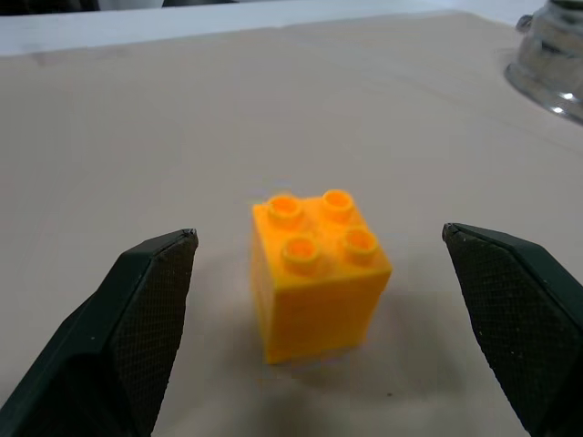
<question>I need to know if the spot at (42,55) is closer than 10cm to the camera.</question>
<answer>No</answer>
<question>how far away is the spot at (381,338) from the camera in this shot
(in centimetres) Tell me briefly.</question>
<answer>The spot at (381,338) sits about 12.2cm away.</answer>
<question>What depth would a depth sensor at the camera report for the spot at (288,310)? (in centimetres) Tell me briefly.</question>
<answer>Its depth is about 9.7cm.</answer>
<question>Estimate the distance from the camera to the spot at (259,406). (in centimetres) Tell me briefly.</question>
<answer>It's about 10.1cm away.</answer>
